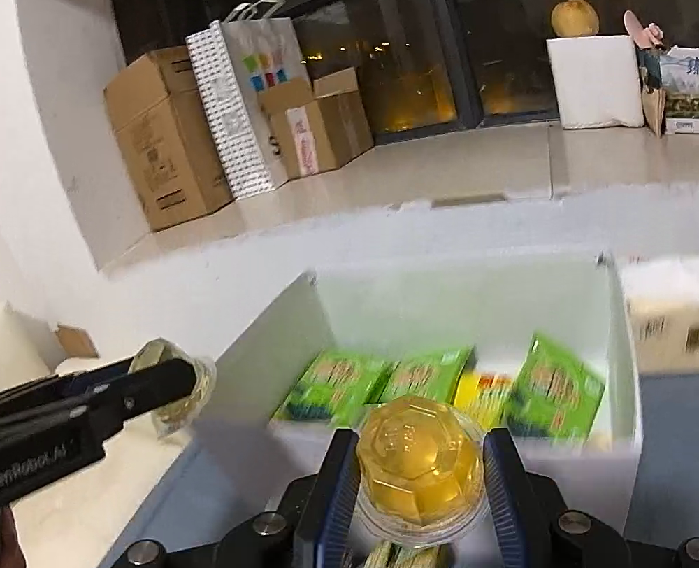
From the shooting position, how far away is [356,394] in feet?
1.210

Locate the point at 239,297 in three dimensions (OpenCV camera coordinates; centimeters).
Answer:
(-18.2, 2.0, 69.4)

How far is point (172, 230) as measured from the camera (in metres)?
0.922

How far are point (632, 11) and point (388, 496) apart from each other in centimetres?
103.3

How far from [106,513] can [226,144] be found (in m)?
0.819

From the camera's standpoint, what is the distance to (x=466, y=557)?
0.228 meters

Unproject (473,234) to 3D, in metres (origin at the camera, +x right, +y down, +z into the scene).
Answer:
(0.142, -0.059, 0.482)

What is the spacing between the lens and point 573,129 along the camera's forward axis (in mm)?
691

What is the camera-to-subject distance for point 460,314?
37.5cm

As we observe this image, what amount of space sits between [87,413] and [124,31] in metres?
1.202

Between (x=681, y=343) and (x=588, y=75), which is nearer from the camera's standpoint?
(x=681, y=343)

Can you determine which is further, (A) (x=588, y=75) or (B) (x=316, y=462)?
(A) (x=588, y=75)

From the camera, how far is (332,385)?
385mm

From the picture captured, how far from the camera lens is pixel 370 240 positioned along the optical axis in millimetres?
543

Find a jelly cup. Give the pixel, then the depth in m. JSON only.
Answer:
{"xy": [419, 464], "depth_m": 0.103}

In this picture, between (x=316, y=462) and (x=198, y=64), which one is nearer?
(x=316, y=462)

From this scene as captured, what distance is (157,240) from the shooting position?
34.64 inches

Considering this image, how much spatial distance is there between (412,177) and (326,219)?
158mm
